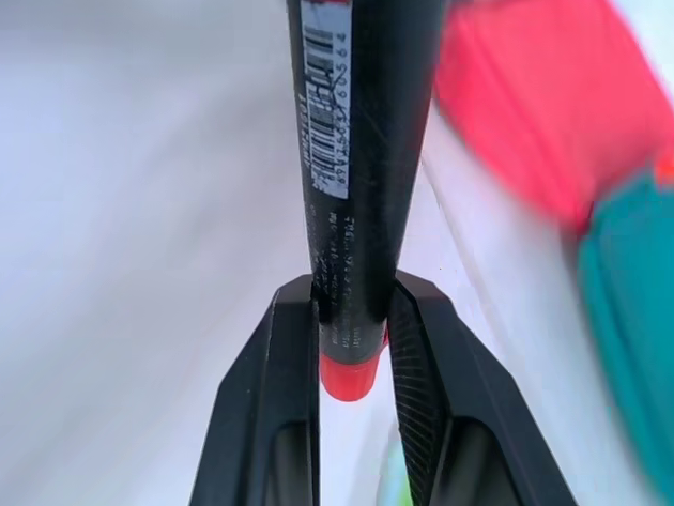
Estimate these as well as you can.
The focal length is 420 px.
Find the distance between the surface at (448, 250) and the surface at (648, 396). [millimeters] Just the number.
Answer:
153
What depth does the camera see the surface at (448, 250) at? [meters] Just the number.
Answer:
0.280
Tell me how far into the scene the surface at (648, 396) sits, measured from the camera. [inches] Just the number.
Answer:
10.4
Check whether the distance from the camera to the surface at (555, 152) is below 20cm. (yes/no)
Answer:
No.
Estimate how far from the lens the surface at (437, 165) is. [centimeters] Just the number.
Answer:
31.5
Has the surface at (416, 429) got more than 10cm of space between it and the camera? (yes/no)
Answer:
No.
